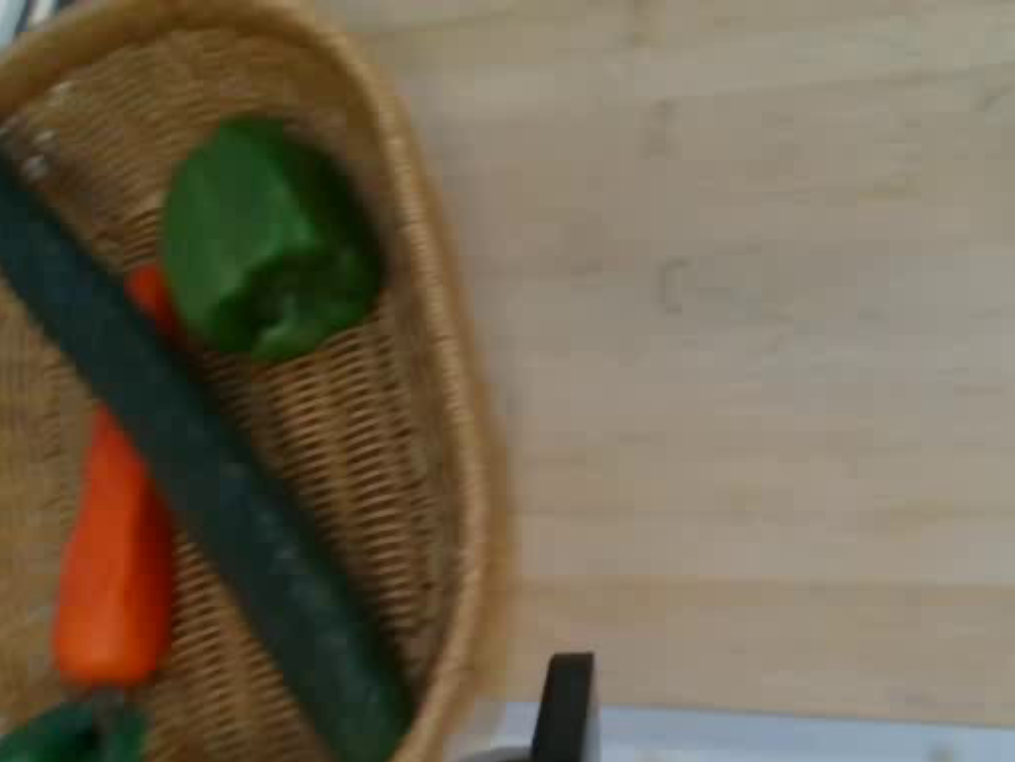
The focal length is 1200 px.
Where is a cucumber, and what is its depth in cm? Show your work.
Pixel: (312, 619)
Edge pixels: (159, 486), (237, 432)
Size in the image = √((237 - 159)² + (486 - 432)²) = 95 px
Real size ≈ 3.6 cm
Depth = focal length × real size / size in the image = 1200 × 3.6 / 95 = 45.5 cm
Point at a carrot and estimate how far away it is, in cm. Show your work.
Pixel: (112, 627)
Edge pixels: (105, 687), (135, 450)
Size in the image = √((135 - 105)² + (687 - 450)²) = 239 px
Real size ≈ 9.5 cm
Depth = focal length × real size / size in the image = 1200 × 9.5 / 239 = 47.7 cm
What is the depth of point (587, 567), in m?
0.464
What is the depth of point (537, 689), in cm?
45.8
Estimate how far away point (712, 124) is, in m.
0.486
